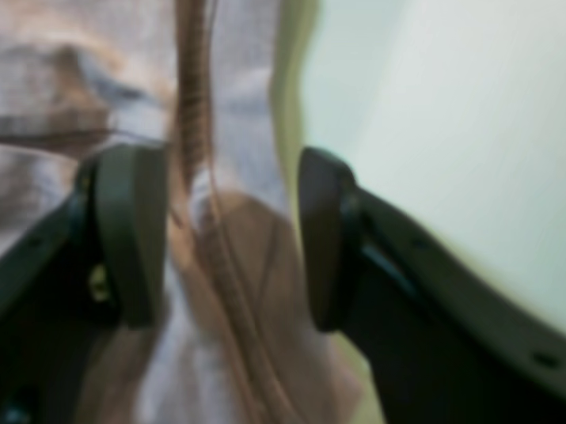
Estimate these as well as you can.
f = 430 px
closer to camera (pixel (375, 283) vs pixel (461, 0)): pixel (375, 283)
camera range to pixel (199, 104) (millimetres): 143
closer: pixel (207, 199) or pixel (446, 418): pixel (446, 418)
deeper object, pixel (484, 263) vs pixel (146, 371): pixel (484, 263)
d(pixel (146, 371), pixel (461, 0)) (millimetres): 162
